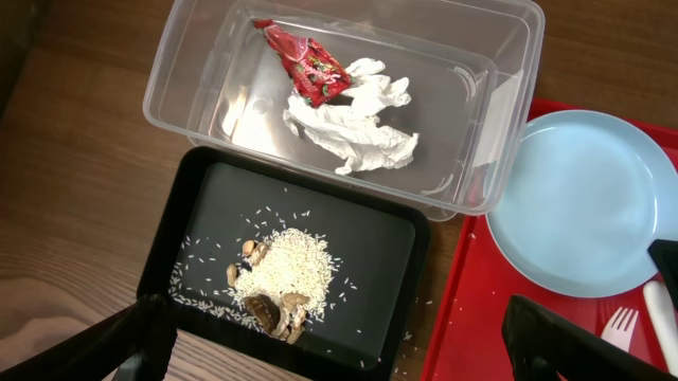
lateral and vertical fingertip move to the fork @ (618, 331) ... 27.3 centimeters to the right; 19.8 centimeters down
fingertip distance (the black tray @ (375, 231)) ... 28.0 centimeters
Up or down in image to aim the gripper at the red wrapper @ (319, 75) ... Up
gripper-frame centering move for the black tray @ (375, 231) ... 3.9 centimeters to the right; 13.0 centimeters down
